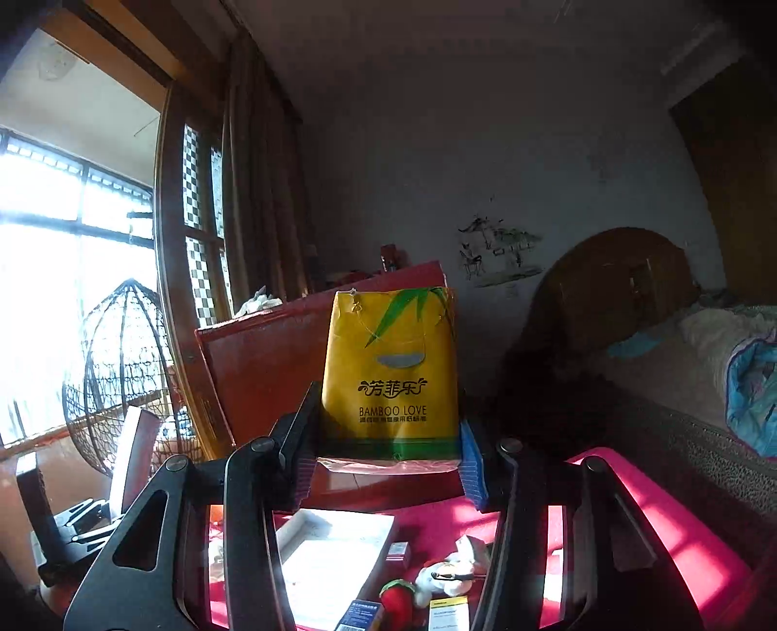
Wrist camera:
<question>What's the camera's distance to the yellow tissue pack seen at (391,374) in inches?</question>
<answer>about 4.1 inches</answer>
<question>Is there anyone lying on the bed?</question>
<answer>No, only bedding can be seen on the bed.</answer>
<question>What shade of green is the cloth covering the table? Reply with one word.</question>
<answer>Pink</answer>
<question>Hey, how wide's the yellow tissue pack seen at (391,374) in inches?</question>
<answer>about 1.9 inches</answer>
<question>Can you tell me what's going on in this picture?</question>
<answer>A black gripper holds up a packet over a covered table with small boxes on it, in a dim bedroom with a bed on the right and bright windows on the left.</answer>
